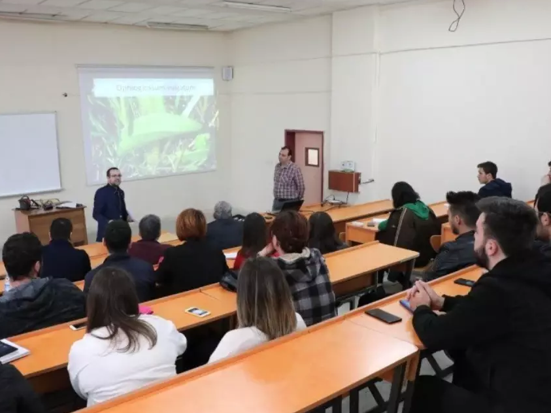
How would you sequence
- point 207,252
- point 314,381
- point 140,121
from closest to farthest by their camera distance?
point 314,381
point 207,252
point 140,121

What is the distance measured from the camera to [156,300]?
3.00m

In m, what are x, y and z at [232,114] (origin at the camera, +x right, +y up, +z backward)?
(-0.81, 1.71, -9.47)

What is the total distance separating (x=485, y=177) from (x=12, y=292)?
16.0ft

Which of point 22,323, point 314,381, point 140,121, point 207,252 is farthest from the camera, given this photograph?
point 140,121

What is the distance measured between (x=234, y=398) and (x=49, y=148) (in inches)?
264

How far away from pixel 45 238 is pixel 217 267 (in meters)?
4.20

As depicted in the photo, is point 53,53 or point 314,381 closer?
point 314,381

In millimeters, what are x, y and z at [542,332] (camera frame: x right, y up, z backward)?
(983, -466, -1948)

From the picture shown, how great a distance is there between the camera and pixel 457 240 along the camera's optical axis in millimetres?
3603

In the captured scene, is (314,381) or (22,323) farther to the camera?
(22,323)

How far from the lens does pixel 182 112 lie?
8889 mm

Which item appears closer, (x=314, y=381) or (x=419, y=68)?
(x=314, y=381)

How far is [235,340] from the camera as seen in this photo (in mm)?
2136

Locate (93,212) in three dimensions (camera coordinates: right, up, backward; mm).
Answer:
(-2206, -75, -6063)

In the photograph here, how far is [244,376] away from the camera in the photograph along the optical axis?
75.2 inches

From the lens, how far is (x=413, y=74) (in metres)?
6.76

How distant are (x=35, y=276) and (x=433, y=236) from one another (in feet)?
11.4

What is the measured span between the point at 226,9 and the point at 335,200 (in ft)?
10.2

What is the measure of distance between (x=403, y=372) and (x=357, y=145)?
5.44m

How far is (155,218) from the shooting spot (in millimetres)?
3887

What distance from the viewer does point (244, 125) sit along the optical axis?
9.25 metres

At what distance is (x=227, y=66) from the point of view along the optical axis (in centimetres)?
929
